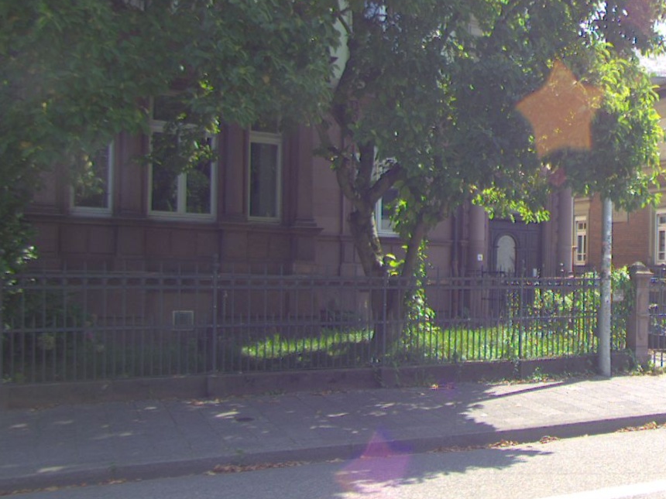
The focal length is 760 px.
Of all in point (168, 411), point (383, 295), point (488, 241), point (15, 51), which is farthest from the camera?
point (488, 241)

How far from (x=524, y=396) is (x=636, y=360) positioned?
3305mm

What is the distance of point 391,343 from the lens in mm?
11886

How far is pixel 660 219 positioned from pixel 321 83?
18.4 metres

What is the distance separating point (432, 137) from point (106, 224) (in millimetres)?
6213

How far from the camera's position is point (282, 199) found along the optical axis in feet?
46.4

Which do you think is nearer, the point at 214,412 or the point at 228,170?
the point at 214,412

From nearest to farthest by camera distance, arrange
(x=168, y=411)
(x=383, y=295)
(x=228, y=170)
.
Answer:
(x=168, y=411) < (x=383, y=295) < (x=228, y=170)

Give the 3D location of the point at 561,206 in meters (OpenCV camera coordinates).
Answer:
(5.47, -1.00, 17.73)

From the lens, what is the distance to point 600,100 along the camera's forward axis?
8.20 meters

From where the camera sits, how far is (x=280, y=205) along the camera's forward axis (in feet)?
46.6

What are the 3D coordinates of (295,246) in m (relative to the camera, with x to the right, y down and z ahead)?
(-0.61, -0.05, 14.01)

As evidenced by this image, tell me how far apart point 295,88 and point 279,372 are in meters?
3.58

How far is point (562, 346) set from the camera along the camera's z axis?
11.5m

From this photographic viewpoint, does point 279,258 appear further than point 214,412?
Yes

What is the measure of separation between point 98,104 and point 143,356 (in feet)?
14.0

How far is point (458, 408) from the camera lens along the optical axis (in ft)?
28.6

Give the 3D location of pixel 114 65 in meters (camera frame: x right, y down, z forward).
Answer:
(-2.02, -1.69, 7.99)

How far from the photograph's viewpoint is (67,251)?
13173mm

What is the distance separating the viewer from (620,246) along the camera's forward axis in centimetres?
2480

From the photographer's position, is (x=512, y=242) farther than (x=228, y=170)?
Yes

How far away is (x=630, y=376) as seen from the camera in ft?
35.1

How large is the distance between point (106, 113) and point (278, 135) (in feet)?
21.8
